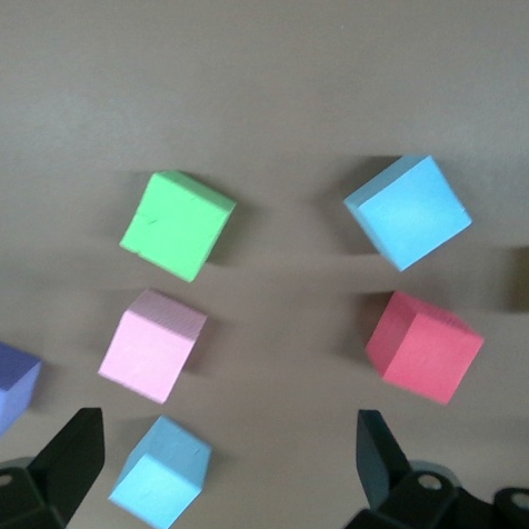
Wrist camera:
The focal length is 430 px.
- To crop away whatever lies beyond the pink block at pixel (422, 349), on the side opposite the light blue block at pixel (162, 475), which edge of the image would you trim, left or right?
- Right
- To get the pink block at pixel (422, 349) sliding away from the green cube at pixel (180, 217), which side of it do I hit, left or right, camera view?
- Left
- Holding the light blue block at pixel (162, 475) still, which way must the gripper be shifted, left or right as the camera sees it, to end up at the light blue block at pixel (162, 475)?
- Left
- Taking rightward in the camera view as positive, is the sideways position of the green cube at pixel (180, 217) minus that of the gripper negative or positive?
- Negative
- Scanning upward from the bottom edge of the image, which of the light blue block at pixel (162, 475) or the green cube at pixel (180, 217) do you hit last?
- The green cube
